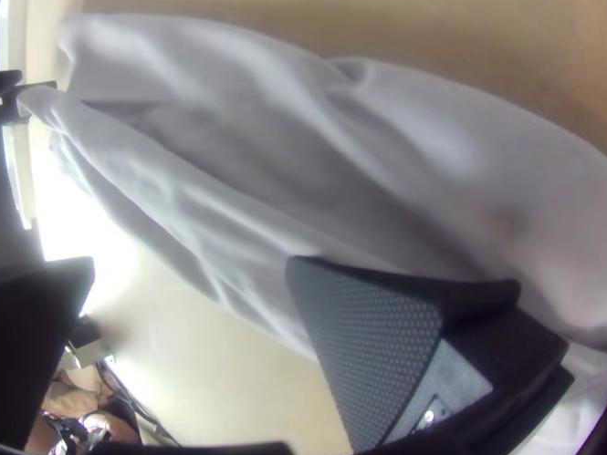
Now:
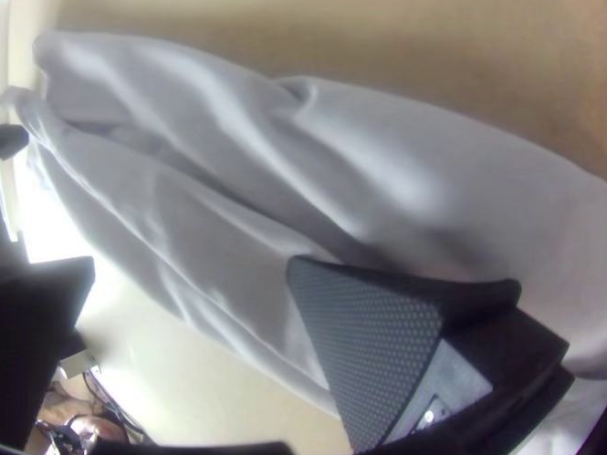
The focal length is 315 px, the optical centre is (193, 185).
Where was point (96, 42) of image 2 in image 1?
[133, 21]
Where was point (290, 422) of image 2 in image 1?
[321, 407]
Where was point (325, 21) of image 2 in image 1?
[373, 7]
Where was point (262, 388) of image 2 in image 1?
[294, 373]
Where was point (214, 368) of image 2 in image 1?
[243, 354]
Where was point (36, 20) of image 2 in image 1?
[60, 4]
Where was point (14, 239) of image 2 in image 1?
[27, 226]
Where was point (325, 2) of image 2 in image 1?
out of view
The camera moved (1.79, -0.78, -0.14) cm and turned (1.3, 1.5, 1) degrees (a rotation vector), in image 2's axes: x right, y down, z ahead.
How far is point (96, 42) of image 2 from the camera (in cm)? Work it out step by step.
In image 1: (133, 21)
Lens distortion: too large to triangulate
Depth ≈ 18.4 cm
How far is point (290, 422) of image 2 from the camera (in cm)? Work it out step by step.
In image 1: (321, 407)
Lens distortion: too large to triangulate
Depth ≈ 15.2 cm
